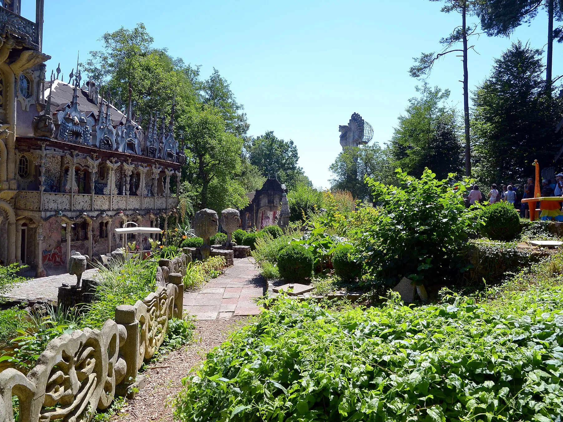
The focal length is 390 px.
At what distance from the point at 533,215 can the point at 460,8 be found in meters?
17.8

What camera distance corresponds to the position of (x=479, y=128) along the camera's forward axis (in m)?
25.7

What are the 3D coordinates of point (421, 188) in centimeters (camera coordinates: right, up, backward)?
(251, 40, -704)

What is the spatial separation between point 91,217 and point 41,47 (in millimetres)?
8238

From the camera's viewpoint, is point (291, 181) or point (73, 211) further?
point (291, 181)

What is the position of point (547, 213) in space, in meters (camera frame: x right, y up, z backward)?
(6.37, -0.06, -9.44)

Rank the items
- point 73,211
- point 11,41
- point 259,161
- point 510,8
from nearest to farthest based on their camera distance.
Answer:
point 11,41 < point 73,211 < point 510,8 < point 259,161

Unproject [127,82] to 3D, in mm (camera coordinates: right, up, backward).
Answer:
(-11405, 9512, -29101)

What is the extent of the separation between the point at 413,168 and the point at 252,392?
28944 mm

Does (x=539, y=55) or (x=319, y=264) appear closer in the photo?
(x=319, y=264)

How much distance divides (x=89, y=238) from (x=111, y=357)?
18.6m

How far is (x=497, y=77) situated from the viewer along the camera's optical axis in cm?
2438

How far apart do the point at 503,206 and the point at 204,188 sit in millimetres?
25536

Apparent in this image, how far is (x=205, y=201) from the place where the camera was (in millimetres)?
30940

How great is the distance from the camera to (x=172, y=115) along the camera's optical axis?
27.4 metres

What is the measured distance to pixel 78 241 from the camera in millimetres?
20512

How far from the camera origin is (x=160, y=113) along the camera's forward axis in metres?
30.0

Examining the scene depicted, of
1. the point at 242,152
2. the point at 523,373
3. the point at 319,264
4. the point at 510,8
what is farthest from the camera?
the point at 242,152

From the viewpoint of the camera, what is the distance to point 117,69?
29.8 metres

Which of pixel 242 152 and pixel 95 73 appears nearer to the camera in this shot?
pixel 95 73

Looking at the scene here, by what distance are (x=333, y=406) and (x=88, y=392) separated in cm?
237

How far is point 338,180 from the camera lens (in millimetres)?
47439

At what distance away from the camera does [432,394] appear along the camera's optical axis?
2.26m
